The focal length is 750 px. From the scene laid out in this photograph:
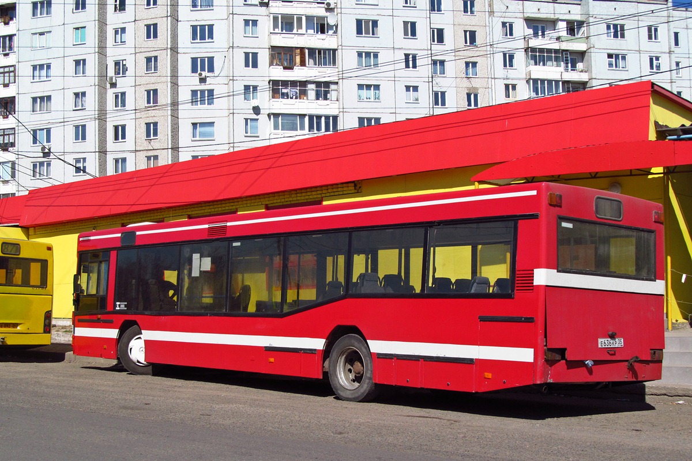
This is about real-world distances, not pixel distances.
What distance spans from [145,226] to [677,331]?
1055 cm

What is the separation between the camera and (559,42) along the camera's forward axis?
2488 inches

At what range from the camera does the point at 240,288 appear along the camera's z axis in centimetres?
1260

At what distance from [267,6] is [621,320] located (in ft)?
189

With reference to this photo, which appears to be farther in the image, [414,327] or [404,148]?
[404,148]

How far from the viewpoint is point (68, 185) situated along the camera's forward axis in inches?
1204

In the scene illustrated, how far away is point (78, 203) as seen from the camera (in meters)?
29.8

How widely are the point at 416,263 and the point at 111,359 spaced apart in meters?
10.6

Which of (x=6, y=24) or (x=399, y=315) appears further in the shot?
(x=6, y=24)

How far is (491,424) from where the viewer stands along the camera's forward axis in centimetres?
853

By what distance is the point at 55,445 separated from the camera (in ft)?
23.0

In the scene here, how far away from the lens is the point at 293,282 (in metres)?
11.6

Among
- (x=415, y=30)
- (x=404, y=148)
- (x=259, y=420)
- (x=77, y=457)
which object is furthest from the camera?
(x=415, y=30)

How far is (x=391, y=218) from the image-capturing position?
10.3 meters

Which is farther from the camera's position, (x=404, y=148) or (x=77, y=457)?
(x=404, y=148)

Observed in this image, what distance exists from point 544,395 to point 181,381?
6443mm

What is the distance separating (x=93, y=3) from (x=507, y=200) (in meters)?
65.2

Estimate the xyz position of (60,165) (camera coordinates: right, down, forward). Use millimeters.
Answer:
(-25053, -5700, 66250)

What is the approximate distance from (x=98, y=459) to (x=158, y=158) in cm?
5869

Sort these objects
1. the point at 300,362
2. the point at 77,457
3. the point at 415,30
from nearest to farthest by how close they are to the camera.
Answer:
the point at 77,457, the point at 300,362, the point at 415,30

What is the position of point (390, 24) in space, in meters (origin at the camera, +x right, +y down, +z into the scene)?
(3.68, -16.98, 62.12)

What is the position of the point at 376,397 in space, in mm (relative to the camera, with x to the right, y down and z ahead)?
(437, 2374, 10688)

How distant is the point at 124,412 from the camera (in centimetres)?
916
